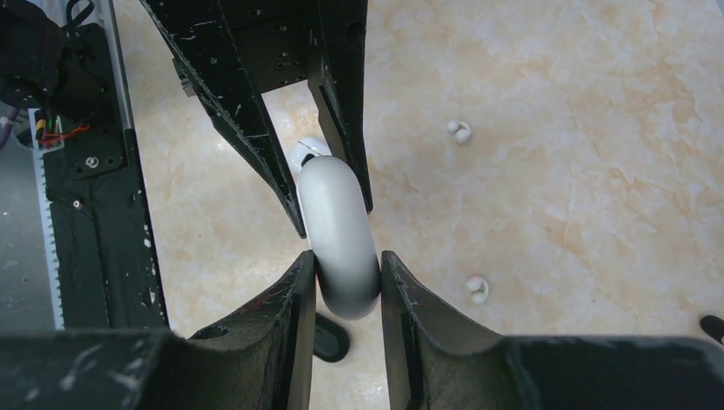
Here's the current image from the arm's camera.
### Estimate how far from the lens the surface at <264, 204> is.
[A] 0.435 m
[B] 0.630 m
[A] 0.435 m

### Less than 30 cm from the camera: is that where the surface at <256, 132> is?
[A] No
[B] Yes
[B] Yes

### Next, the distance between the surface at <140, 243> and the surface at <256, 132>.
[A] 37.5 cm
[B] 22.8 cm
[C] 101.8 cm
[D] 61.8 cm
[A] 37.5 cm

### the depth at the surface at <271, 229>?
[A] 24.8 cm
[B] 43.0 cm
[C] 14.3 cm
[B] 43.0 cm

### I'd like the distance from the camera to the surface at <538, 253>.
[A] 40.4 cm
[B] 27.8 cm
[A] 40.4 cm

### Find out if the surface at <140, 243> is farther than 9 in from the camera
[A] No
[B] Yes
[B] Yes

